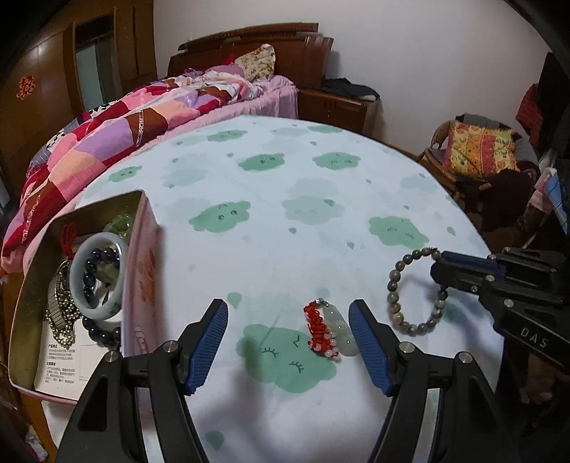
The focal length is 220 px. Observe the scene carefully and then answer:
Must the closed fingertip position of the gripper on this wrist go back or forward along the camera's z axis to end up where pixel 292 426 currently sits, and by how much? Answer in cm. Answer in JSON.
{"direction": "back", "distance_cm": 3.0}

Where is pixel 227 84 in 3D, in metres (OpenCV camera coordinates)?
(-0.369, -0.984, 1.038)

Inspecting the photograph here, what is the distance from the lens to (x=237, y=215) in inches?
8.75

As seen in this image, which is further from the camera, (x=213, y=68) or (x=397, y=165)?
(x=213, y=68)

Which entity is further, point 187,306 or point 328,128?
point 328,128

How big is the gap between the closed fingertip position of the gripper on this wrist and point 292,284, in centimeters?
4.1

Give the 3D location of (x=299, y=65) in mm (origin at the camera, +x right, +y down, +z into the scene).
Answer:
(91, -1377, 1260)

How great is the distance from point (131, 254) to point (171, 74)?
9.673 feet

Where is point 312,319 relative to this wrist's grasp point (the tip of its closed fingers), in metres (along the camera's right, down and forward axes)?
(0.017, 0.014, 0.008)

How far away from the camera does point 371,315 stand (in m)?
0.10

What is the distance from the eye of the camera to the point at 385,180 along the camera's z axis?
27.0cm

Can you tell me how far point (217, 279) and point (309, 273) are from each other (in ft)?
0.25

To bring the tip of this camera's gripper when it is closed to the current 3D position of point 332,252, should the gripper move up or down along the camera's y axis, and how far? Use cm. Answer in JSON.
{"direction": "up", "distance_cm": 2.9}

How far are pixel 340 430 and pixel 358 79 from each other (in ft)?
6.49

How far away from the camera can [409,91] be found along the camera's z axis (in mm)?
1178

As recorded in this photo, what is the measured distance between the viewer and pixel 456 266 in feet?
0.39

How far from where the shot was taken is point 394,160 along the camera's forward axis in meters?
0.30

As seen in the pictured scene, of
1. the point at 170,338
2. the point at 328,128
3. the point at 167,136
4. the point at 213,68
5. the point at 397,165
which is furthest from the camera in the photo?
the point at 213,68

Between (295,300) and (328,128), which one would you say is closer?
(295,300)

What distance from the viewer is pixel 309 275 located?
0.18 meters

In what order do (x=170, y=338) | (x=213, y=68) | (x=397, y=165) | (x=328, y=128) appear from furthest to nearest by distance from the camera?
(x=213, y=68) > (x=328, y=128) > (x=397, y=165) > (x=170, y=338)

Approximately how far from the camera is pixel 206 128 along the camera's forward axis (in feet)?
1.22

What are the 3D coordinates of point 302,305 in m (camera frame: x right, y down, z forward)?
(0.011, 0.045, 0.159)

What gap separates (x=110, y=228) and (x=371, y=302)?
25.3cm

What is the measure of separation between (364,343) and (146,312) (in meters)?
0.14

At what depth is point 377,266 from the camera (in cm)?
18.2

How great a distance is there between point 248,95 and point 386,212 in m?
1.27
